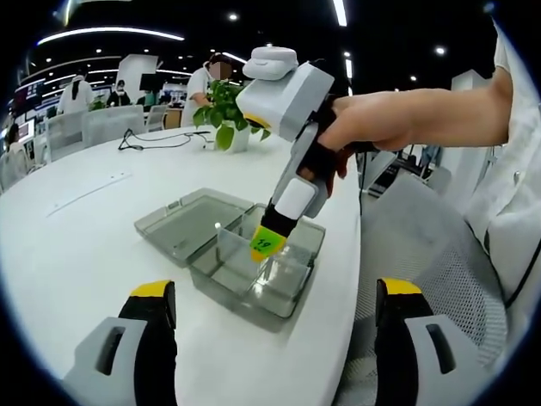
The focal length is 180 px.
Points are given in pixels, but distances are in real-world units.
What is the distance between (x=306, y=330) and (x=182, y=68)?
596.8 centimetres

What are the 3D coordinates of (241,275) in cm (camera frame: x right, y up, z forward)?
(-3.7, -9.1, 21.1)

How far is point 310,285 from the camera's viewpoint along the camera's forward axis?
216 mm

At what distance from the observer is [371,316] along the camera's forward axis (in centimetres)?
17.2

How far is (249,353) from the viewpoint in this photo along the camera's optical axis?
0.416 ft

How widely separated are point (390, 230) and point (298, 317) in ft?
0.758

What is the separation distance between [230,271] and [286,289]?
0.241 ft

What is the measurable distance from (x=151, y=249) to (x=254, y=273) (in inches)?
5.84

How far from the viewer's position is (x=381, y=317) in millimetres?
70

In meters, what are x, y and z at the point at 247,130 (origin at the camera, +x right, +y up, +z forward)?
(-0.093, 0.289, 0.676)

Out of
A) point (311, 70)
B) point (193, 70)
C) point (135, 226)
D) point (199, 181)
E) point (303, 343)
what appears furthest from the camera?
point (193, 70)

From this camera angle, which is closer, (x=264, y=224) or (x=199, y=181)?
(x=264, y=224)

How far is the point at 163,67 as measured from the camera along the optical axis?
11.376ft

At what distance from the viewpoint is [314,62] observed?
115 mm

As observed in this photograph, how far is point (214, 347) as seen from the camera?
125 mm

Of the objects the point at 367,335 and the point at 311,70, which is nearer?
the point at 311,70

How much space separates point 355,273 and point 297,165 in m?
0.212

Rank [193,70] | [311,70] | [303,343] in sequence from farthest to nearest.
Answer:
[193,70] > [303,343] > [311,70]

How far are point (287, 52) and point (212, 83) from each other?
0.663m

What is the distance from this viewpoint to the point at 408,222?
0.244 metres

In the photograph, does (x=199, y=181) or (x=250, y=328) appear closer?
(x=250, y=328)

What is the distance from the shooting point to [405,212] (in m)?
0.269

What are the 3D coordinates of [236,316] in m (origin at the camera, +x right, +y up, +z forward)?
(-0.036, -0.119, 0.162)
